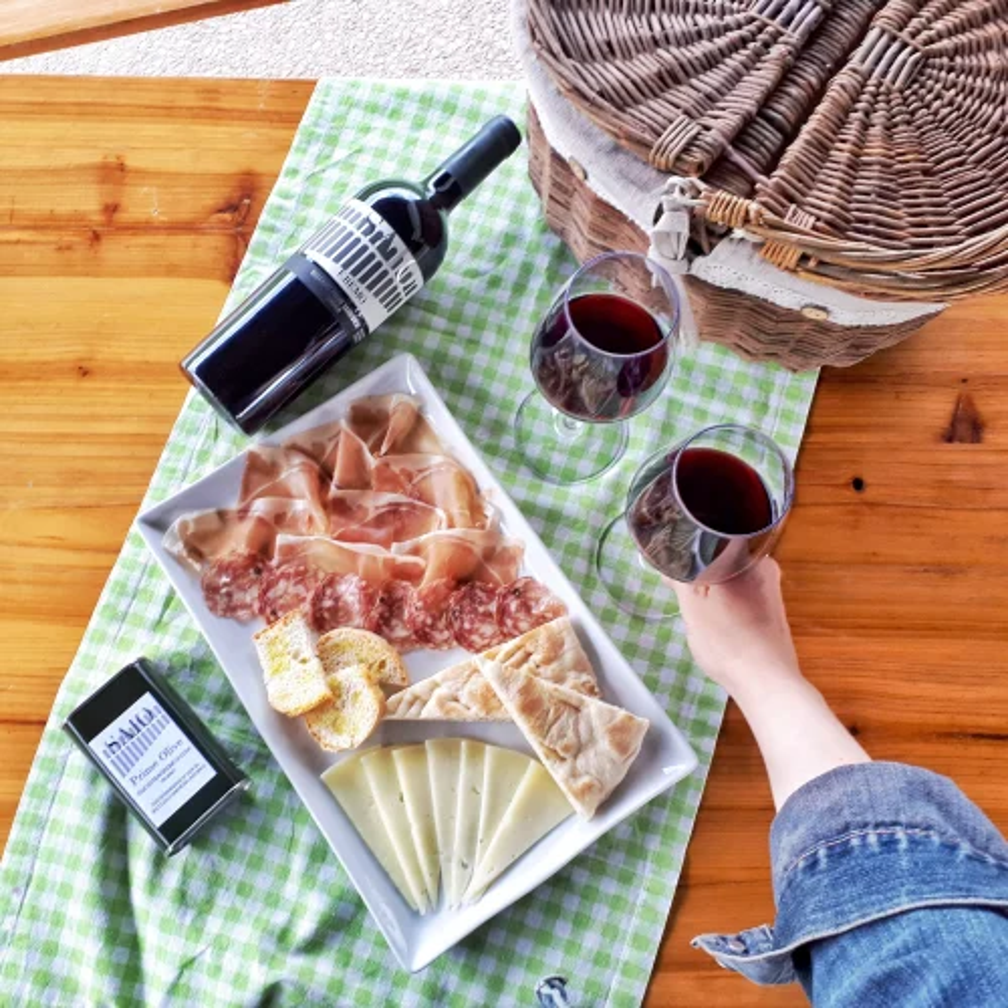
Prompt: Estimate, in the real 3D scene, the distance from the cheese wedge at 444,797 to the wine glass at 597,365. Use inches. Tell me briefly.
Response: 12.8 inches

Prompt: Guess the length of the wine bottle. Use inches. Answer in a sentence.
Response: I'd guess 11.7 inches.

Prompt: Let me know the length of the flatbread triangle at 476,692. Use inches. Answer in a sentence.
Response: It's 5.9 inches long.

